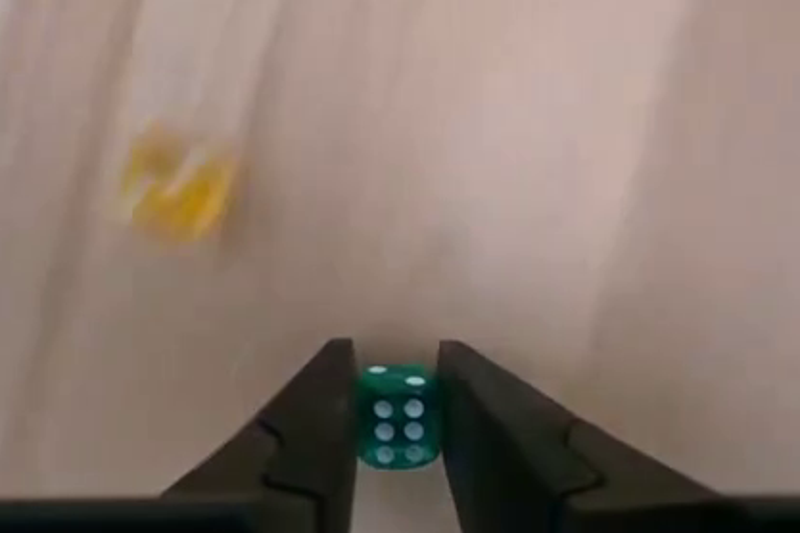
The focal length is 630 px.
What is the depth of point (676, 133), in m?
0.104
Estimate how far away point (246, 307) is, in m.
0.108
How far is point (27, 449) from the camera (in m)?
0.111
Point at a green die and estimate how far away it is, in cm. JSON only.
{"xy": [400, 392], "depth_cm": 9.7}
